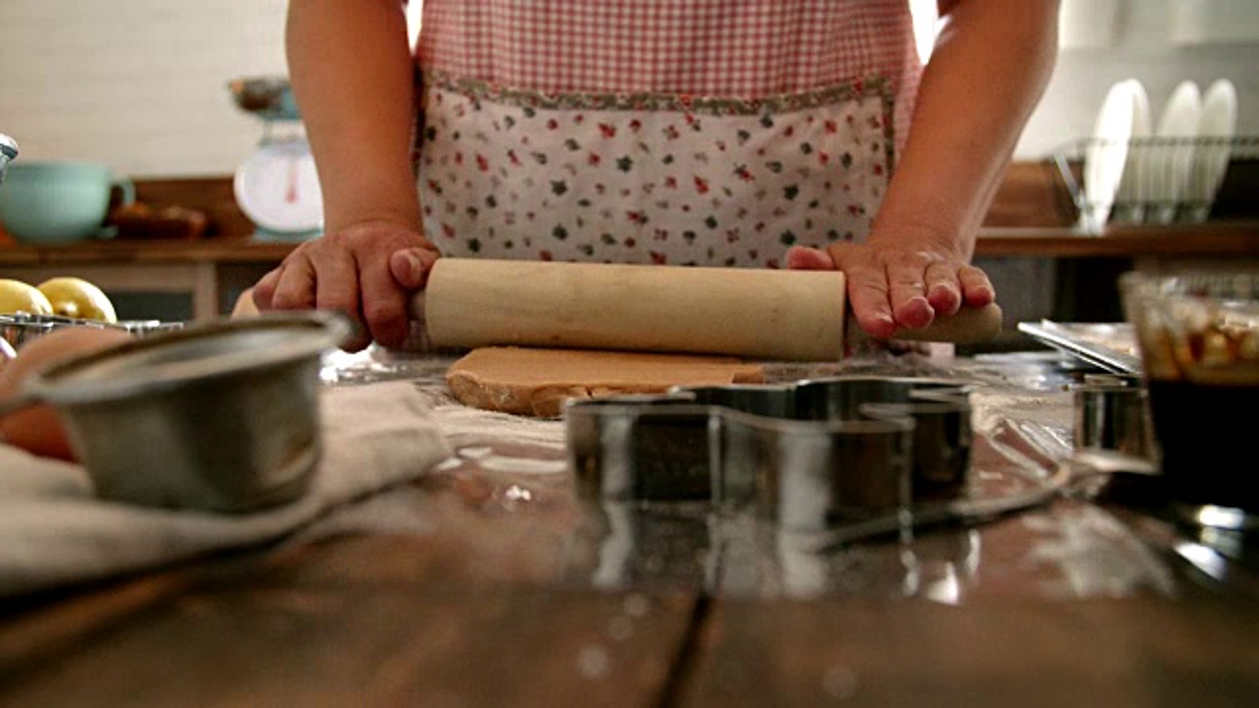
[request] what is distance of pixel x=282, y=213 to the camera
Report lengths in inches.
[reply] 90.5 inches or so.
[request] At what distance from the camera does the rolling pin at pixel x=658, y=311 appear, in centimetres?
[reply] 93.2 centimetres.
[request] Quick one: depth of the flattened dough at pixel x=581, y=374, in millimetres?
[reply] The depth is 864 millimetres.
